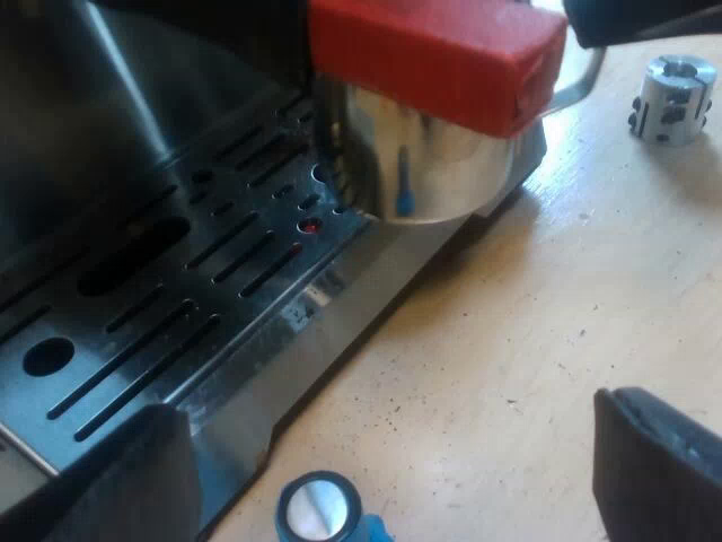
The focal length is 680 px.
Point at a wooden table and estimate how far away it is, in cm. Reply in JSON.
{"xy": [542, 328], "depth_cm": 32.3}
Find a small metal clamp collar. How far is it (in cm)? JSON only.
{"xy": [674, 98], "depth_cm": 39.5}
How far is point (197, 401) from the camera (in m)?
0.243
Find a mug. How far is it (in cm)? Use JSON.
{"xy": [434, 153], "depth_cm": 16.0}
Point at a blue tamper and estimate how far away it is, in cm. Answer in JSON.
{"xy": [322, 510], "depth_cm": 19.4}
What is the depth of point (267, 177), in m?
0.332
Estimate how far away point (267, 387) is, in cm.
25.9
